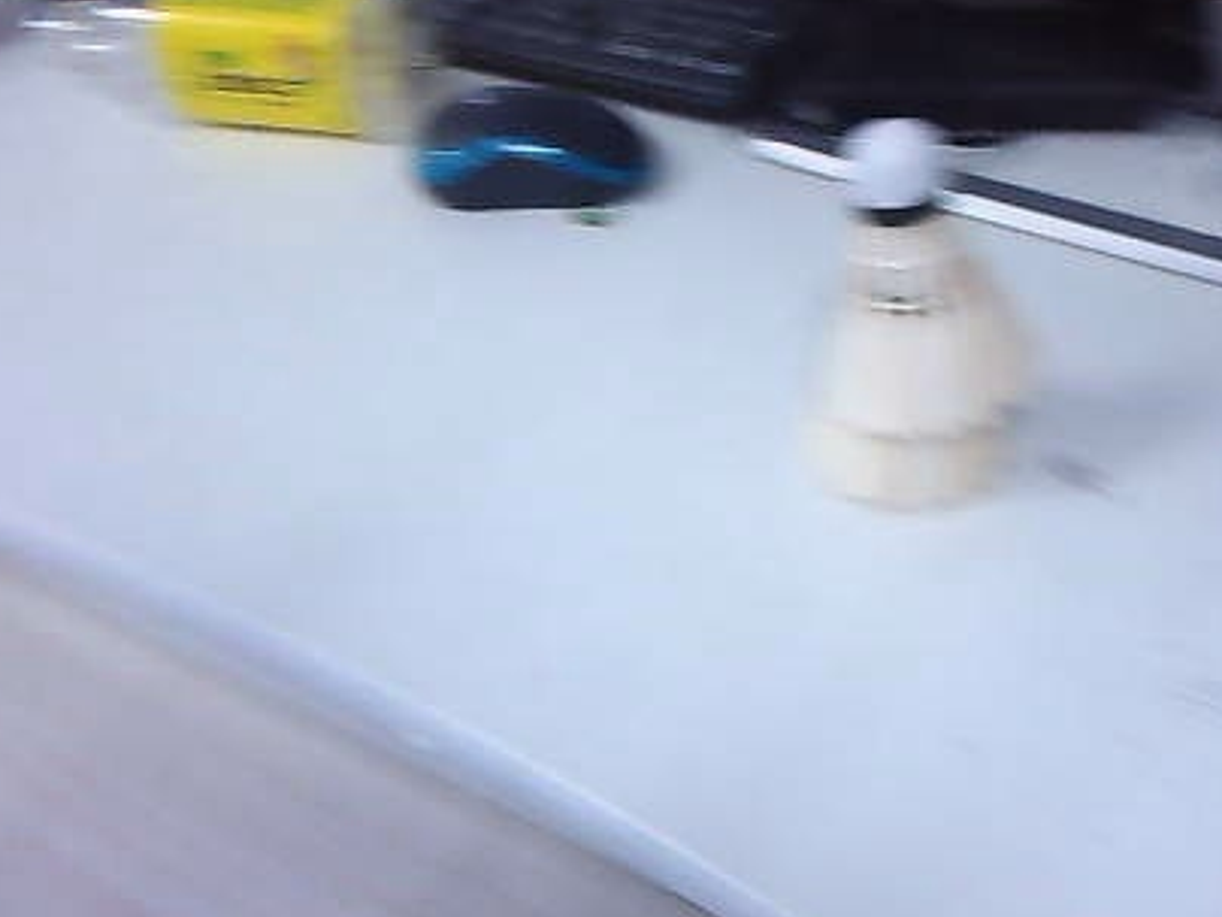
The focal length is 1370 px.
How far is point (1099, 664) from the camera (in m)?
0.365
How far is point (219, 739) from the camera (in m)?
0.423
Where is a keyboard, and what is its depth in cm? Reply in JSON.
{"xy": [648, 28], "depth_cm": 62.5}
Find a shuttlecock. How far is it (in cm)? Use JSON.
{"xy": [927, 370], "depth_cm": 38.5}
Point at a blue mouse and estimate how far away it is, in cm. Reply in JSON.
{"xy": [503, 143], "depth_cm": 53.7}
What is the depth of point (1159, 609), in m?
0.379
